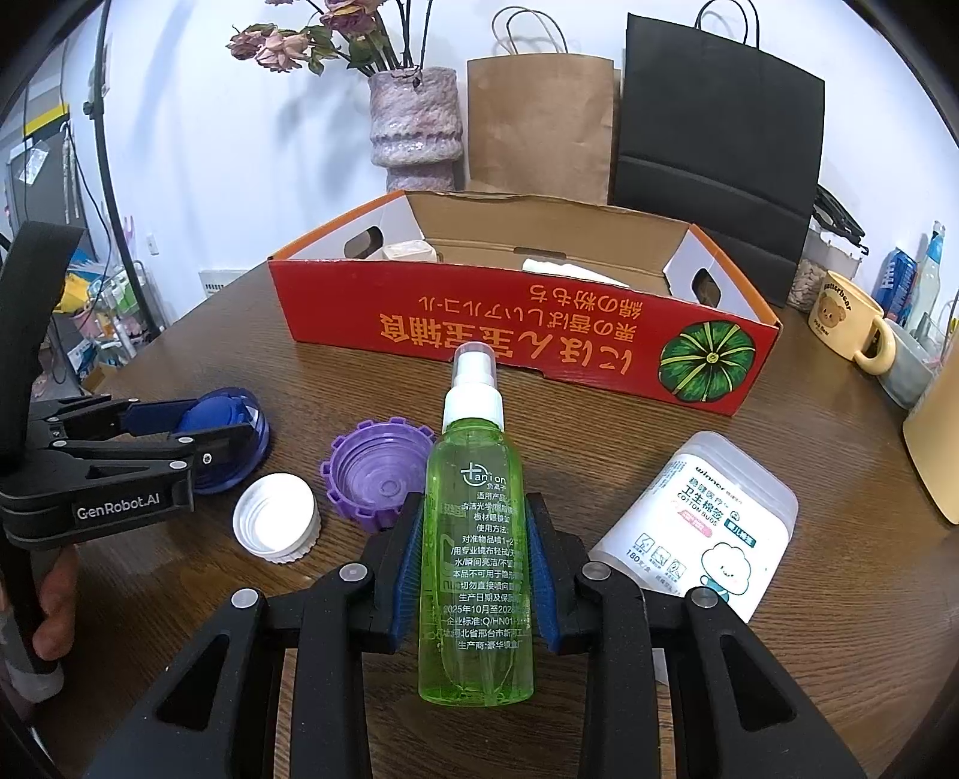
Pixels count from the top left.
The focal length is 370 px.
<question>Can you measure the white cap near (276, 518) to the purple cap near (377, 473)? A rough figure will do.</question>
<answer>5 centimetres</answer>
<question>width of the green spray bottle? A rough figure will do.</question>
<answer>3 centimetres</answer>
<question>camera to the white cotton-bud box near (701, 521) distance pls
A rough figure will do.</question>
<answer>10 centimetres</answer>
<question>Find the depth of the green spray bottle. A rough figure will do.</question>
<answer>9 centimetres</answer>
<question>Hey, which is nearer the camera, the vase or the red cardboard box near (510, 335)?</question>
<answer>the red cardboard box</answer>
